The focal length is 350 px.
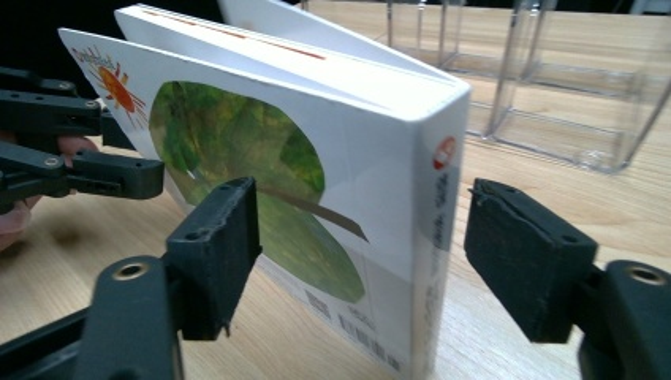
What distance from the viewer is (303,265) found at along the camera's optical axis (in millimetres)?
141

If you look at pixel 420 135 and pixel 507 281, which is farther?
pixel 507 281

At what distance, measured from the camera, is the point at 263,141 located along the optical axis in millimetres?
94

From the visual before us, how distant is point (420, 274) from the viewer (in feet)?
0.275

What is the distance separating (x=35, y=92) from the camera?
0.200 meters

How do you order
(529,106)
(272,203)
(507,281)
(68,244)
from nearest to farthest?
(507,281) → (272,203) → (68,244) → (529,106)

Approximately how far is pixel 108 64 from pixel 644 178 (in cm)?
29.9

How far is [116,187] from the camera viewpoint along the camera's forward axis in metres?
0.175

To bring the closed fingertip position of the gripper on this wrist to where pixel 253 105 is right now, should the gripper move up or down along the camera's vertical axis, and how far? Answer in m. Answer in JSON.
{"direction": "up", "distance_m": 0.028}

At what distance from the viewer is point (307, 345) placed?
6.29 inches

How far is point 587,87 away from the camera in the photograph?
0.285 m

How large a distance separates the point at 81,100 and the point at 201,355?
0.161 metres

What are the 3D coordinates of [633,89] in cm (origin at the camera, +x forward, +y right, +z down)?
(26.5, 23.2, -7.8)

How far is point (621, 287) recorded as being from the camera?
0.197 ft

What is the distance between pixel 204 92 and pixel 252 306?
120 millimetres

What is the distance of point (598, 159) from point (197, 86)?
24.2cm

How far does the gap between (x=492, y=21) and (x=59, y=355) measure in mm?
499

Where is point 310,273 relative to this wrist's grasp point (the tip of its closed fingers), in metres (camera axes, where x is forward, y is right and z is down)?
(0.026, -0.018, 0.027)

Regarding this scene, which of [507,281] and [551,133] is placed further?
[551,133]

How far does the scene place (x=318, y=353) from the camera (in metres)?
0.157

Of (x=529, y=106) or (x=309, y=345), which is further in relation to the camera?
(x=529, y=106)

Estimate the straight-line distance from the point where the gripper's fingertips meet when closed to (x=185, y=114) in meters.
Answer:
0.074

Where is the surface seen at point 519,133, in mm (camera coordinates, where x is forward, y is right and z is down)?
(252, 136, -41)

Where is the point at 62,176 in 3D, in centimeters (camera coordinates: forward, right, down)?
(16.4, -13.1, -0.6)

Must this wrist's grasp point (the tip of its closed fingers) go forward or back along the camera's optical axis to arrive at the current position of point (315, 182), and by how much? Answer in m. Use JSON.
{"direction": "back", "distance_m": 0.024}

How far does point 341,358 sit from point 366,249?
0.289 feet

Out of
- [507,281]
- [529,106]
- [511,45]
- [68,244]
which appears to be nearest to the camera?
[507,281]
